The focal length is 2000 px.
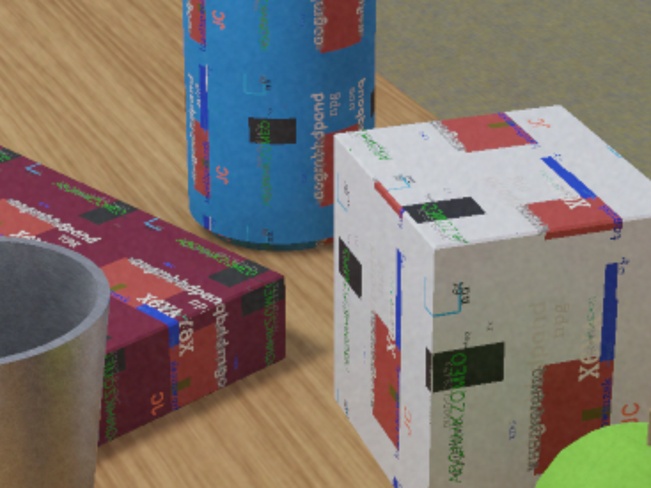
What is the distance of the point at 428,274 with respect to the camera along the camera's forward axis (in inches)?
21.64

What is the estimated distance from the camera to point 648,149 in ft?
8.342

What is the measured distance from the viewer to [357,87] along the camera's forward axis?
0.736m

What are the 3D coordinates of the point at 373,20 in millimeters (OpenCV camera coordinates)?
(18, -83, 738)

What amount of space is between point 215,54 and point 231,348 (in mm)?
122

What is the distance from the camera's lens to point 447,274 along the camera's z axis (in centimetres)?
54.7

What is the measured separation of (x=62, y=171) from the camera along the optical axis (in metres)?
0.824

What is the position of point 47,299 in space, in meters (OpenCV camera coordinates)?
(-0.076, 0.015, 0.545)

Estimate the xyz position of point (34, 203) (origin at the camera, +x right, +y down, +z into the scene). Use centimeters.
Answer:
(-10.4, -1.5, 71.8)

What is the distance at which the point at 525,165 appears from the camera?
1.942 feet

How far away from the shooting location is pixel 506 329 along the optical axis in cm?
56.1

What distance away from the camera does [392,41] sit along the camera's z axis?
114.50 inches

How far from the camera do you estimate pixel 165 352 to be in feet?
2.089
